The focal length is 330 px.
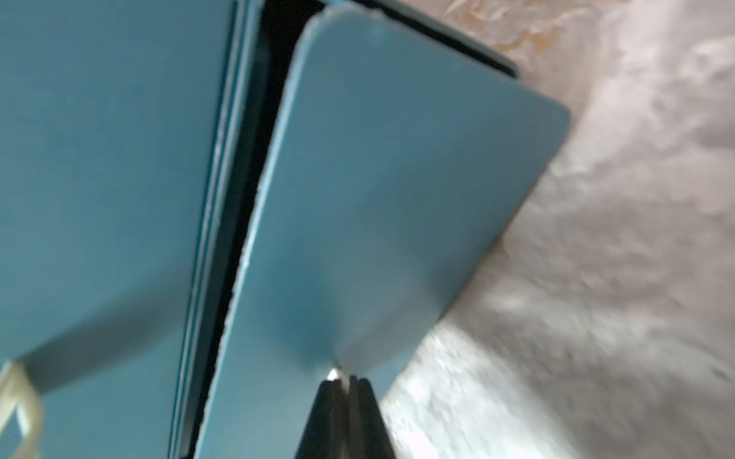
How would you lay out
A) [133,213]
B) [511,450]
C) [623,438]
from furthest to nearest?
1. [511,450]
2. [623,438]
3. [133,213]

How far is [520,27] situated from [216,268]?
0.339ft

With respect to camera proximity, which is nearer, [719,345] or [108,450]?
[719,345]

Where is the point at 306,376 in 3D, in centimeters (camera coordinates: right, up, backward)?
(-1.8, -3.9, -9.6)

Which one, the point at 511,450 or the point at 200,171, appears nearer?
the point at 200,171

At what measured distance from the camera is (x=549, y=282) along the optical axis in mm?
90

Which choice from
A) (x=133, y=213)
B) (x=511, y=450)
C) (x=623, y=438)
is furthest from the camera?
(x=511, y=450)

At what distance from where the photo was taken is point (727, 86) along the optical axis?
63 mm

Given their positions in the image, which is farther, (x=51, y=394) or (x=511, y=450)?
(x=511, y=450)

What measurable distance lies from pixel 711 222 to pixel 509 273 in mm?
43

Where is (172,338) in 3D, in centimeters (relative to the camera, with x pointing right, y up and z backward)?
(-5.2, -2.7, -8.5)

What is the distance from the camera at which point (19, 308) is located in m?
0.06

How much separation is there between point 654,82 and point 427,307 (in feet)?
0.25

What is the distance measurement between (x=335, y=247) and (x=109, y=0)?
5.2 centimetres

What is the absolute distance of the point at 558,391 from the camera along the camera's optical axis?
0.290 ft

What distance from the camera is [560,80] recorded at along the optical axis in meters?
0.09

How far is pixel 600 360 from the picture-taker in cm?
8.1

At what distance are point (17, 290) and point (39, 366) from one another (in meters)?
0.02

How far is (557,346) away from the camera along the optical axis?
88 millimetres

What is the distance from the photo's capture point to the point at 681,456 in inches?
2.78

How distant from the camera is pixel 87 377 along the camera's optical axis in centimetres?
8.0

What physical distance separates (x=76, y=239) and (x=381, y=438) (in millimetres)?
69

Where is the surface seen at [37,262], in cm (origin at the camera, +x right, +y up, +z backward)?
(-6.0, -0.6, -5.6)
